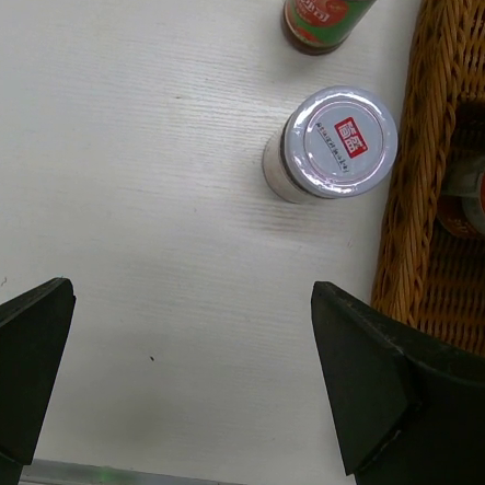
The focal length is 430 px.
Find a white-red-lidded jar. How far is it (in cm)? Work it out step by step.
Location: (334, 150)
Edge pixels: (294, 113), (370, 189)
Span in the image = √((370 − 294)² + (189 − 113)²) = 107 px
True span ≈ 5.9 cm
Distance from the camera = focal length × true span ÷ span in the image = 430 × 5.9 ÷ 107 = 23.7 cm
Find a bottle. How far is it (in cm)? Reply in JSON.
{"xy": [326, 4], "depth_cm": 25.6}
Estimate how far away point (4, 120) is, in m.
0.324
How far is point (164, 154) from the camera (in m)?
0.327
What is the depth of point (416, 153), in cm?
28.9
